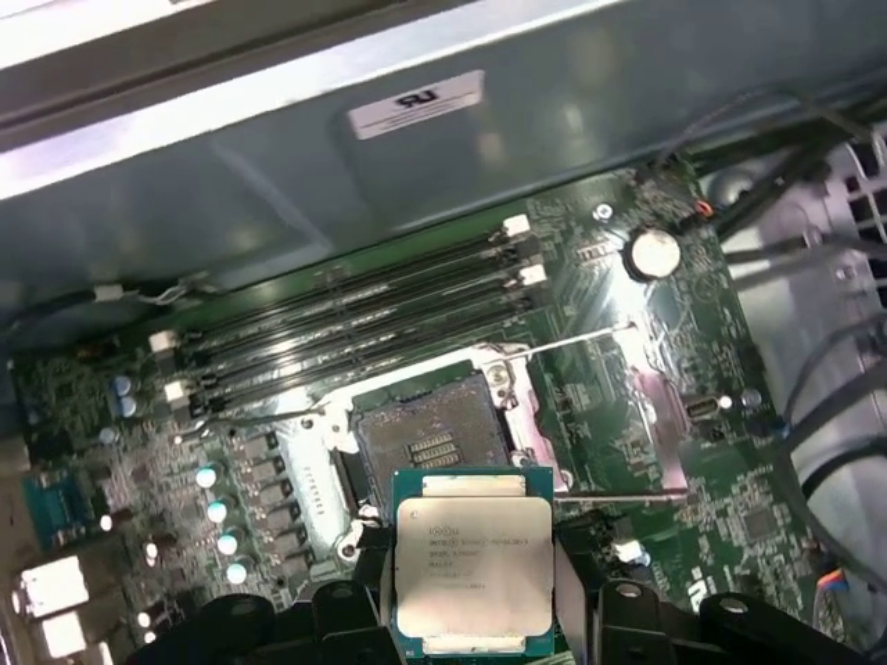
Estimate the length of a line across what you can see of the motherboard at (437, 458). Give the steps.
Actual size ≈ 30.6 cm
Endpoints: (47, 551), (764, 381)
Apparent size = √((764 - 47)² + (551 - 381)²) = 737 px
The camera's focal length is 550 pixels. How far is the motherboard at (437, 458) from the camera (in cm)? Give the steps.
Depth = focal length × actual size / apparent size = 550 × 30.6 / 737 = 22.8 cm
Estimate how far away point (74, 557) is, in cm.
20.3
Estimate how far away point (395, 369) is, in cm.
23.2
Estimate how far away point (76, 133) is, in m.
0.08
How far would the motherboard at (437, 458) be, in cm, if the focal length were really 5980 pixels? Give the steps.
Depth = focal length × actual size / apparent size = 5980 × 30.6 / 737 = 248.3 cm
